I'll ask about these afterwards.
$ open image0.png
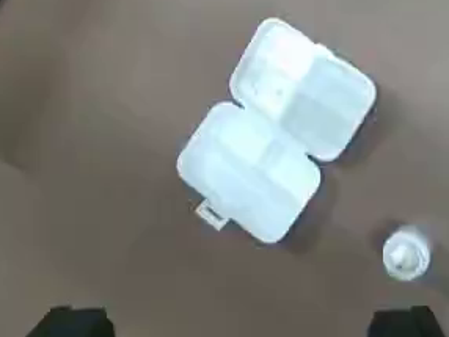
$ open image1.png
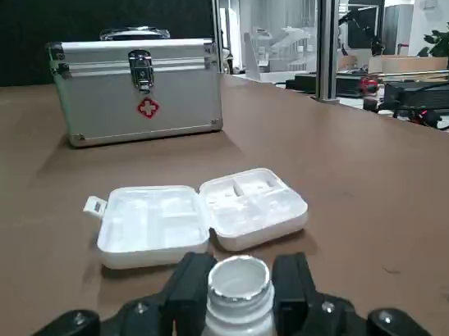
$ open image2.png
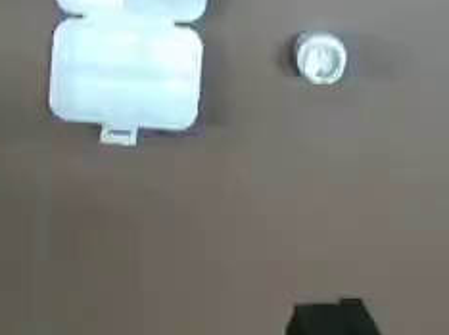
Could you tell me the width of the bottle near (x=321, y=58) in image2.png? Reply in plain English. 38 mm
